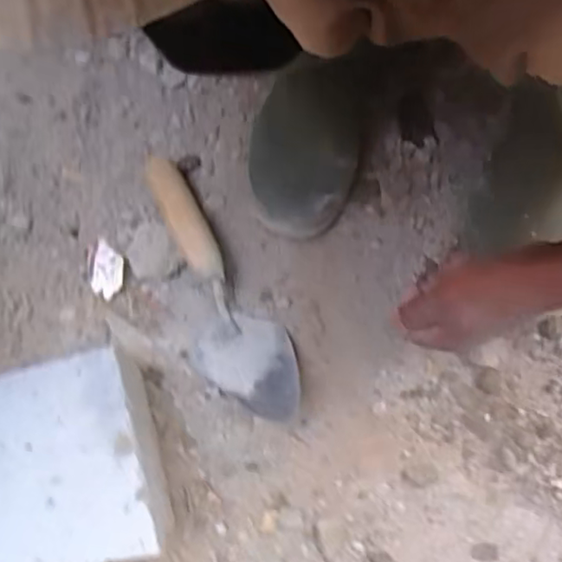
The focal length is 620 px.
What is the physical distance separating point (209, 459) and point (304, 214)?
0.23 m

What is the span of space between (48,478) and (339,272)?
1.014 feet

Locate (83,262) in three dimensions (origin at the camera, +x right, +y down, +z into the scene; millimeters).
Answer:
(-189, -15, 604)

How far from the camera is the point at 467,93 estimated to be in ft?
2.09

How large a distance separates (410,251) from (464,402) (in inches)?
5.96

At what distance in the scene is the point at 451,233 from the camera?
589 mm

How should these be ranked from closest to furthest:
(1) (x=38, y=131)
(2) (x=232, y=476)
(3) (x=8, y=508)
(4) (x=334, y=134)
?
(3) (x=8, y=508) → (2) (x=232, y=476) → (4) (x=334, y=134) → (1) (x=38, y=131)

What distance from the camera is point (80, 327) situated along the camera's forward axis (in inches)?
22.97

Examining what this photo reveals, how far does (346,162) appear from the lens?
59.0 centimetres

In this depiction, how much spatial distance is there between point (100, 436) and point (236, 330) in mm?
155

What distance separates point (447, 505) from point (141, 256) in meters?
0.35

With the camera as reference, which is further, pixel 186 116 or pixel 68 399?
pixel 186 116

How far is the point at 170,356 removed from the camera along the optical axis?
1.860 ft

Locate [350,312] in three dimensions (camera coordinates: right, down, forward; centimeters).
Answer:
(6.5, 3.1, 57.6)

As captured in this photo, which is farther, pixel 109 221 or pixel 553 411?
pixel 109 221

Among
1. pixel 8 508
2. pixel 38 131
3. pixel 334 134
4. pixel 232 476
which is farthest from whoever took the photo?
pixel 38 131

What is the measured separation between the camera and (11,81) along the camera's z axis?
2.159 feet

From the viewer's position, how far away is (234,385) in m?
0.51

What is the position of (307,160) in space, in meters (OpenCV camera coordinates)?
(0.024, -0.105, 0.569)

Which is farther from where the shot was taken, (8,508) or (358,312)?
(358,312)

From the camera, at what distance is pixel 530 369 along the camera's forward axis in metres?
0.56

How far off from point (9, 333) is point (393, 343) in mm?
359

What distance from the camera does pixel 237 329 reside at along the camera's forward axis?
0.56 meters
